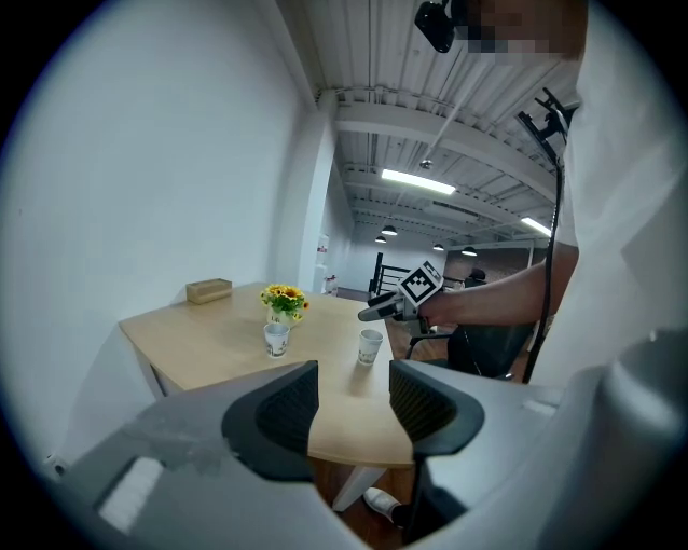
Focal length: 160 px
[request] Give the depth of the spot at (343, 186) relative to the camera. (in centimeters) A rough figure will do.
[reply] 352 cm.
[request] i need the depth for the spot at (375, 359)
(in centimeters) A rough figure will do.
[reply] About 50 cm.
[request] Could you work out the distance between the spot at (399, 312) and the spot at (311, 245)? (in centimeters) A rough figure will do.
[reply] The distance is about 152 cm.
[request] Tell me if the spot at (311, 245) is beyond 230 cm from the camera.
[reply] No.
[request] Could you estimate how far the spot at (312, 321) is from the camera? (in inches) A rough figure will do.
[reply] Estimated at 28 in.
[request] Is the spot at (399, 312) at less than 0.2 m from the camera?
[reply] No.
